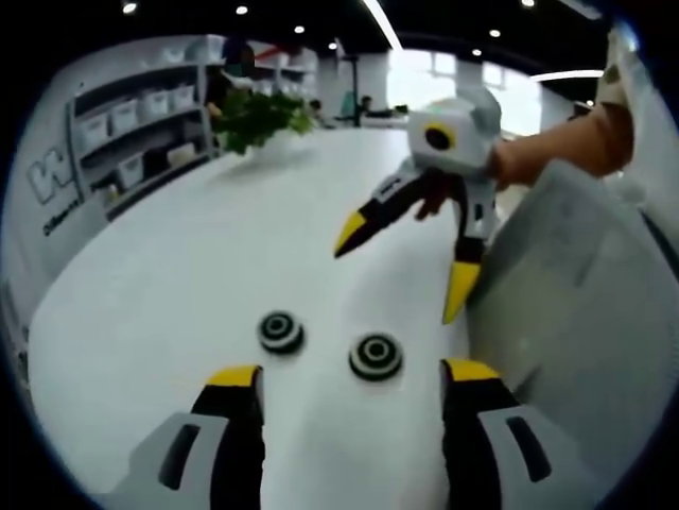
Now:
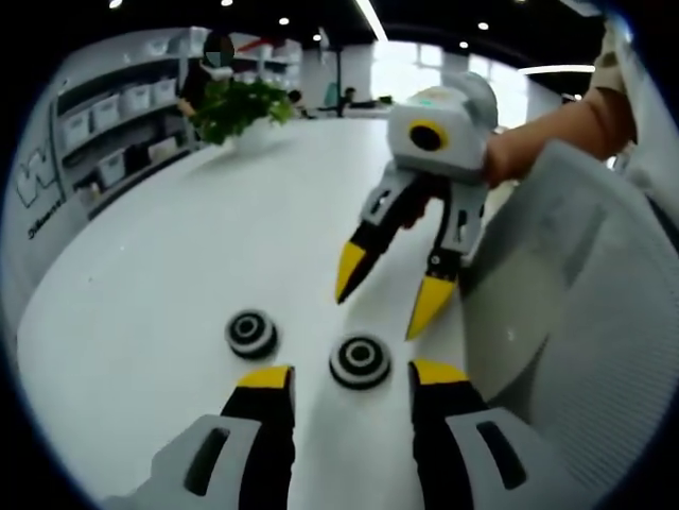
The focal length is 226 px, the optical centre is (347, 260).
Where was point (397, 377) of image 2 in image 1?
[408, 371]
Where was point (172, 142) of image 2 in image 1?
[191, 148]
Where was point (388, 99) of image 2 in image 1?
[404, 108]
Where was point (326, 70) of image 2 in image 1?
[342, 79]
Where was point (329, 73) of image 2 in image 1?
[345, 82]
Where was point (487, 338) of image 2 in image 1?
[490, 342]
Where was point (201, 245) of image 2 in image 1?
[229, 252]
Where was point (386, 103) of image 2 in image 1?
[402, 112]
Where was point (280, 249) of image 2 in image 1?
[305, 257]
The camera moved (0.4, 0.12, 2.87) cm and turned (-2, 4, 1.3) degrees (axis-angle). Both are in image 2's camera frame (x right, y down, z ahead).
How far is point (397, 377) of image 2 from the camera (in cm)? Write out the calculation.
Same point in image 1: (408, 371)
Lens distortion: too large to triangulate
Depth ≈ 15.2 cm
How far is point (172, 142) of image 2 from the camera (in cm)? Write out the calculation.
Same point in image 1: (191, 148)
Lens distortion: too large to triangulate
Depth ≈ 158.9 cm
